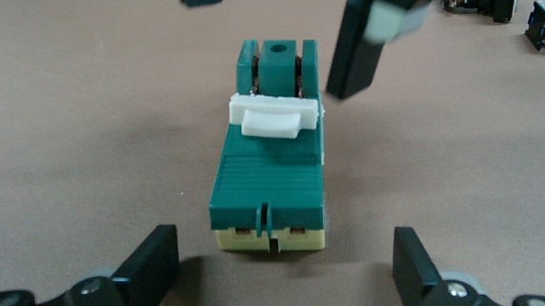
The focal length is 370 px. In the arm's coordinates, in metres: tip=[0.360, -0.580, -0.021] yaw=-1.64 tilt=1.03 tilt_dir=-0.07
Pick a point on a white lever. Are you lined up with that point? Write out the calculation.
White lever: pixel (274, 114)
Where the gripper would land if lowered vertically: (284, 249)
Gap right in the image ≈ -0.003 m
Gap up in the image ≈ 0.029 m
Image right, in the arm's axes = (cos(yaw), sin(yaw)) = (cos(-1.64), sin(-1.64)) = (-0.069, -0.998)
Image up, in the arm's axes = (-sin(yaw), cos(yaw)) = (0.998, -0.069)
Move = gap right × image right + gap up × image up = -0.003 × (-0.069, -0.998) + 0.029 × (0.998, -0.069) = (0.029, 0.001) m
Target = tip + move = (0.360, -0.580) + (0.029, 0.001) = (0.389, -0.579) m
Distance to move = √(0.029² + 0.001²) = 0.029 m
Lined up (within 0.02 m)? 0.029 ≥ 0.02, so no
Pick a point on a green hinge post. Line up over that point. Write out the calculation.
Green hinge post: pixel (277, 65)
Where the gripper would land if lowered vertically: (284, 249)
Gap right in the image ≈ -0.004 m
Gap up in the image ≈ 0.066 m
Image right, in the arm's axes = (cos(yaw), sin(yaw)) = (cos(-1.64), sin(-1.64)) = (-0.069, -0.998)
Image up, in the arm's axes = (-sin(yaw), cos(yaw)) = (0.998, -0.069)
Move = gap right × image right + gap up × image up = -0.004 × (-0.069, -0.998) + 0.066 × (0.998, -0.069) = (0.066, -0.001) m
Target = tip + move = (0.360, -0.580) + (0.066, -0.001) = (0.426, -0.581) m
Distance to move = √(0.066² + (-0.001)²) = 0.066 m
Lined up before the move (within 0.02 m)? 0.066 ≥ 0.02, so no
